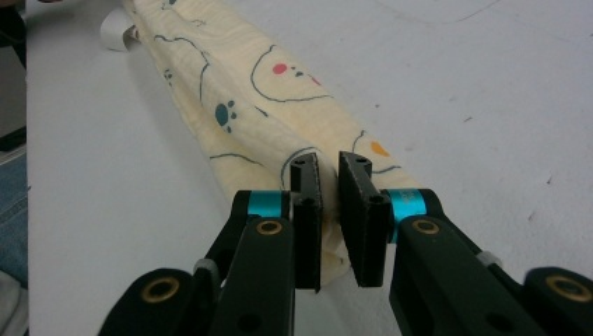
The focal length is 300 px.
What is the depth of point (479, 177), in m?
0.131
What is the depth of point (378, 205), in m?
0.075
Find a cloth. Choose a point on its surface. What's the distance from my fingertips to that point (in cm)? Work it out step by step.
Where the fingertips would meet: at (319, 191), depth ≈ 11.2 cm
Cloth: at (241, 115), depth ≈ 14.0 cm
Forward = object depth − fingertip depth = 14.0 − 11.2 = 2.8 cm
Right of the fingertips ≈ -3.4 cm
Down from the fingertips ≈ -3.3 cm
Distance = √(forward² + right² + down²) = √(2.8² + (-3.4)² + (-3.3)²) = 5.5 cm
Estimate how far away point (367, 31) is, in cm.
19.9
